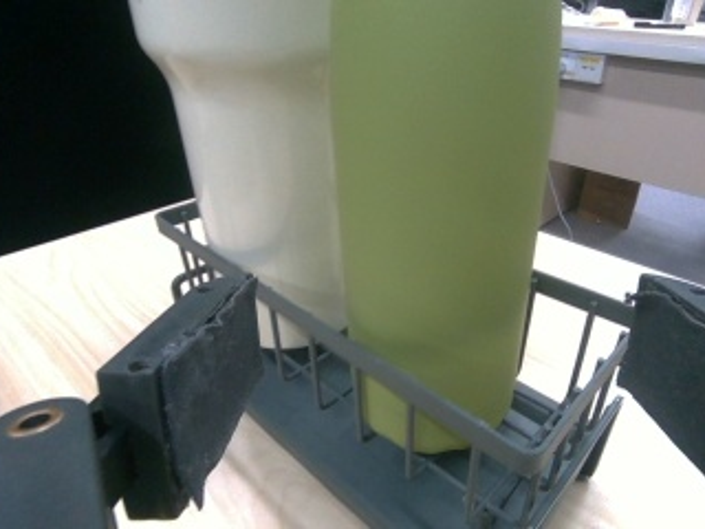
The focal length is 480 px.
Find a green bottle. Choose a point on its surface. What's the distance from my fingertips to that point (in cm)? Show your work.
Where the fingertips would meet: at (435, 292), depth ≈ 11.2 cm
Green bottle: at (446, 62), depth ≈ 11.7 cm
Ahead = object depth - fingertip depth = 11.7 - 11.2 = 0.5 cm
Right of the fingertips ≈ 0.3 cm
Down from the fingertips ≈ -5.6 cm
Straight-line distance = √(ahead² + right² + down²) = √(0.5² + 0.3² + (-5.6)²) = 5.6 cm
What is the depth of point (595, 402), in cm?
19.5
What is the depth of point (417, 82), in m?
0.120
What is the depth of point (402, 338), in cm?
16.1
